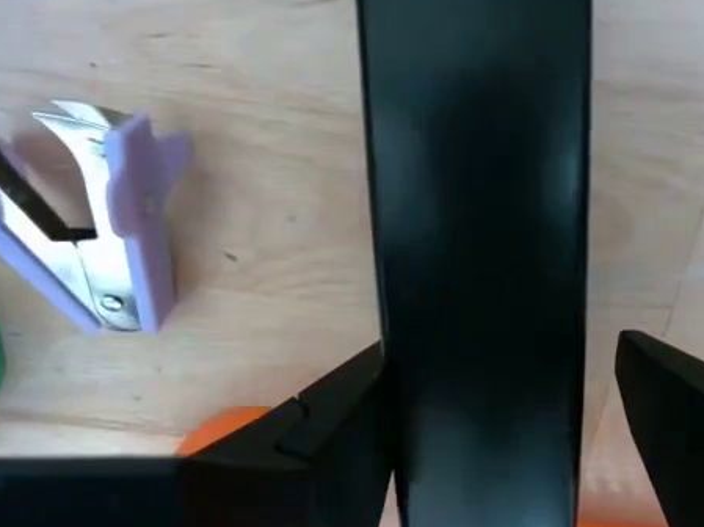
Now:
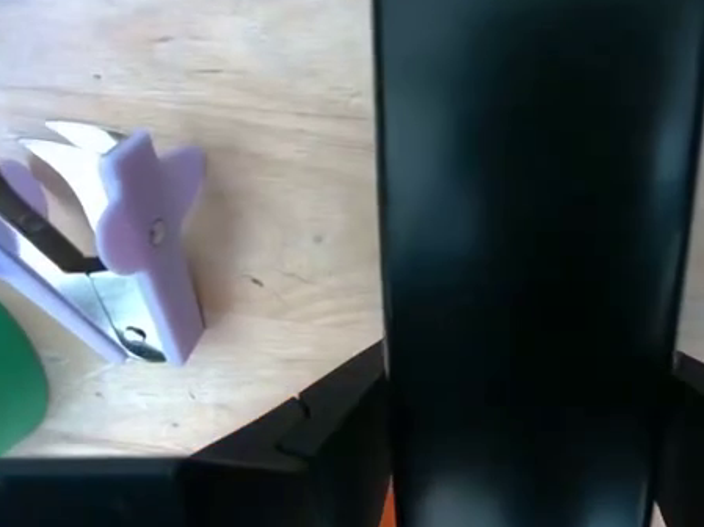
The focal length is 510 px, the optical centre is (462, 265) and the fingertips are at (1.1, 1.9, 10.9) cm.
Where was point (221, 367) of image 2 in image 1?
[190, 339]
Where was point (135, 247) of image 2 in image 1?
[130, 216]
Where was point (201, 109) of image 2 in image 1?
[189, 98]
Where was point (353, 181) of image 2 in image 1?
[325, 167]
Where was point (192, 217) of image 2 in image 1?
[174, 194]
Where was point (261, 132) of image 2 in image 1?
[243, 121]
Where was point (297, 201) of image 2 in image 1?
[273, 184]
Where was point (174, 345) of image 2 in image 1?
[151, 315]
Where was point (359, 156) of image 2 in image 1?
[332, 146]
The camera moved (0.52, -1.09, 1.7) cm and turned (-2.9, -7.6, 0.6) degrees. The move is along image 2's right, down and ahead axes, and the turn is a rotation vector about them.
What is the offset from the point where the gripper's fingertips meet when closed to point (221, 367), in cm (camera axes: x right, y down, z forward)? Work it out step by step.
In image 1: (190, 339)
Lens distortion: small
With the camera's turn undone = (190, 339) rotated by (2.9, 7.6, -0.6) degrees = (273, 312)
Parallax in y = 312 − 367 = -55 px
Pixels from centre = 312 − 265 = 47 px
Depth = (focal length × move down − pixels from centre × move ahead) ÷ parallax = (510 × (-1.09) − 47 × 1.7) ÷ (-55) = (-555.9 − 79.9) ÷ (-55) = -635.8 ÷ (-55) = 11.6 cm
Right of the camera = (x − centre x) × depth ÷ focal length = (221 − 462) × 11.6 ÷ 510 = -5.5 cm
Down from the camera = (y − centre y) × depth ÷ focal length = (367 − 265) × 11.6 ÷ 510 = 2.3 cm
From the fingertips = (right, down, depth) − fingertips = (-5.5, 2.3, 11.6) − (1.1, 1.9, 10.9) = (-6.6, 0.4, 0.7) cm
Between the fingers? no
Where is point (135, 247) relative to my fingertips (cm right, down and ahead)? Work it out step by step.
In image 1: (130, 216)
Lens distortion: small
With the camera's turn undone = (130, 216) rotated by (2.9, 7.6, -0.6) degrees = (217, 197)
Parallax in x = 217 − 135 = 82 px
Pixels from centre = 217 − 462 = -245 px
Depth = (focal length × move right − pixels from centre × move ahead) ÷ parallax = (510 × 0.52 − (-245) × 1.7) ÷ 82 = (265.2 − (-416.5)) ÷ 82 = 681.7 ÷ 82 = 8.3 cm
Right of the camera = (x − centre x) × depth ÷ focal length = (135 − 462) × 8.3 ÷ 510 = -5.3 cm
Down from the camera = (y − centre y) × depth ÷ focal length = (247 − 265) × 8.3 ÷ 510 = -0.3 cm
From the fingertips = (right, down, depth) − fingertips = (-5.3, -0.3, 8.3) − (1.1, 1.9, 10.9) = (-6.4, -2.2, -2.6) cm
Between the fingers? no
